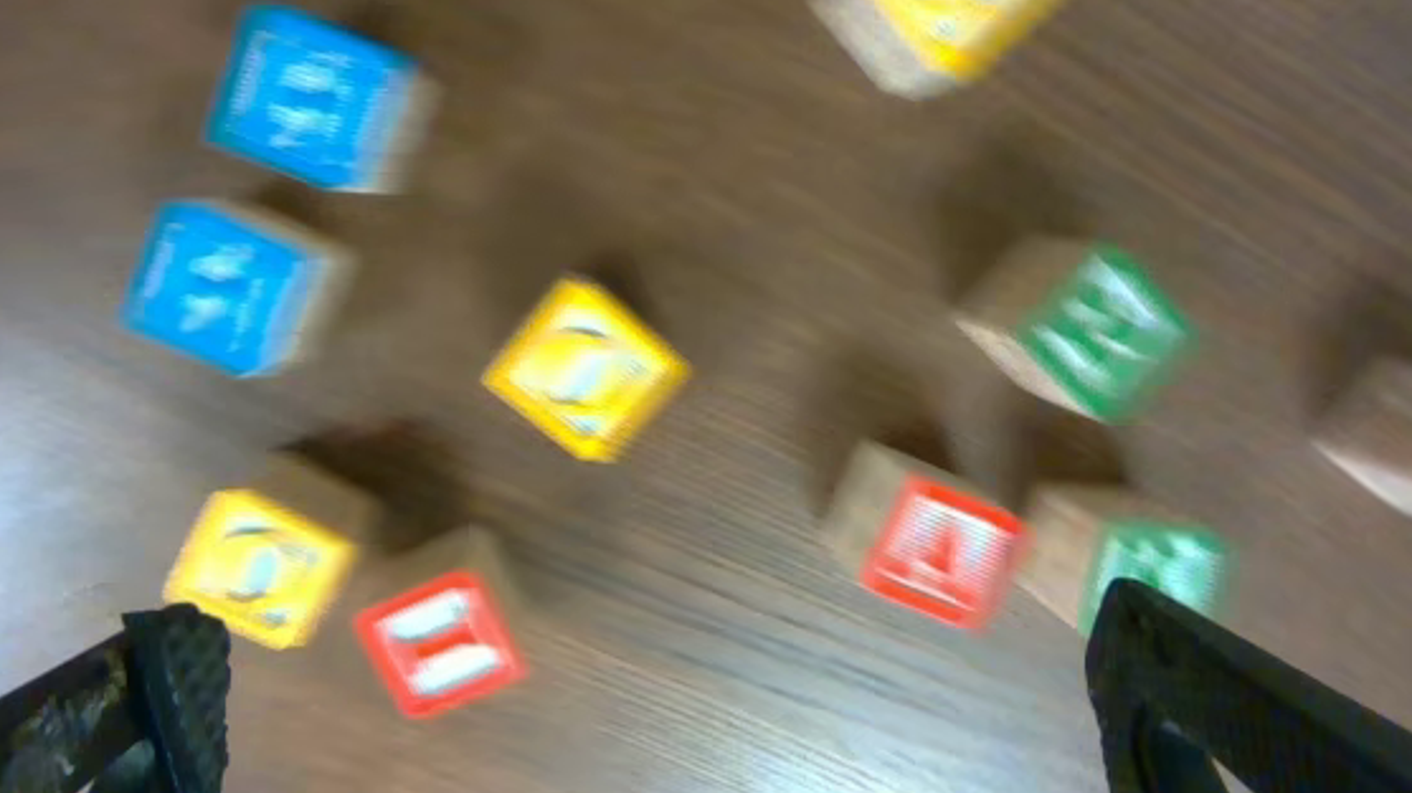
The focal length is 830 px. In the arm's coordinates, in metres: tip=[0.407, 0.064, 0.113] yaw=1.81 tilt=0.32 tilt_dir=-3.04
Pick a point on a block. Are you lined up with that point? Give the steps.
Block: at (584, 371)
Going straight down, the gripper lands at: (609, 449)
Error right in the image: about -0.006 m
Error up in the image: about 0.018 m
Image right, in the arm's axes = (cos(yaw), sin(yaw)) = (cos(1.81), sin(1.81)) = (-0.237, 0.972)
Image up, in the arm's axes = (-sin(yaw), cos(yaw)) = (-0.972, -0.237)
Move = error right * image right + error up * image up = -0.006 * (-0.237, 0.972) + 0.018 * (-0.972, -0.237) = (-0.016, -0.010) m
Goal = tip + move = (0.407, 0.064) + (-0.016, -0.010) = (0.391, 0.054) m
Distance to move = sqrt((-0.016)^2 + (-0.010)^2) = 0.019 m
Lined up (within 0.02 m)? 0.019 < 0.02, so yes
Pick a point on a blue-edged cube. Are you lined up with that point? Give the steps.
Blue-edged cube: at (239, 282)
Going straight down, the gripper lands at: (609, 449)
Error right in the image: about -0.079 m
Error up in the image: about 0.037 m
Image right, in the arm's axes = (cos(yaw), sin(yaw)) = (cos(1.81), sin(1.81)) = (-0.237, 0.972)
Image up, in the arm's axes = (-sin(yaw), cos(yaw)) = (-0.972, -0.237)
Move = error right * image right + error up * image up = -0.079 * (-0.237, 0.972) + 0.037 * (-0.972, -0.237) = (-0.017, -0.086) m
Goal = tip + move = (0.407, 0.064) + (-0.017, -0.086) = (0.390, -0.022) m
Distance to move = sqrt((-0.017)^2 + (-0.086)^2) = 0.088 m
Lined up (within 0.02 m)? 0.088 >= 0.02, so no
